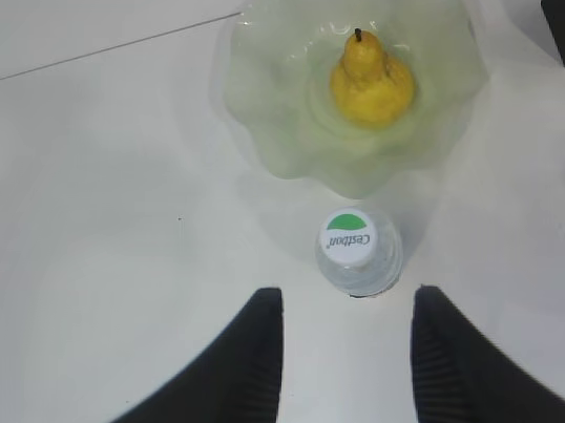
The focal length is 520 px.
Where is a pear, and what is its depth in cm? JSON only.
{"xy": [371, 82], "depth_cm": 41.4}
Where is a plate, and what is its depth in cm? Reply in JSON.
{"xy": [274, 122], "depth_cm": 45.7}
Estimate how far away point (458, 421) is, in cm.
8.3
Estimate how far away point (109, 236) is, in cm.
48.3
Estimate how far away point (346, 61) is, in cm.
41.3
